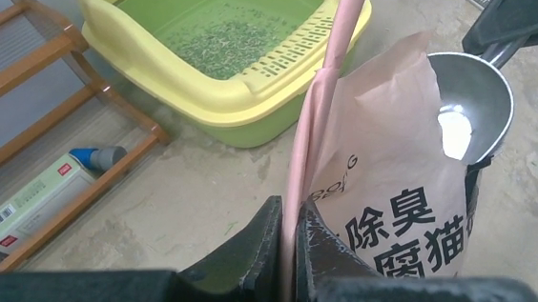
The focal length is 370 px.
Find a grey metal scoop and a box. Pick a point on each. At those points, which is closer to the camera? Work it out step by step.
Grey metal scoop: pixel (475, 114), depth ≈ 22.5 cm
Box: pixel (34, 205), depth ≈ 38.6 cm
Compare the depths: 22.5 < 38.6
Closer to the camera: grey metal scoop
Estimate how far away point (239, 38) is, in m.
0.58
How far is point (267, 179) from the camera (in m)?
0.43
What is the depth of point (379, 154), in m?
0.17
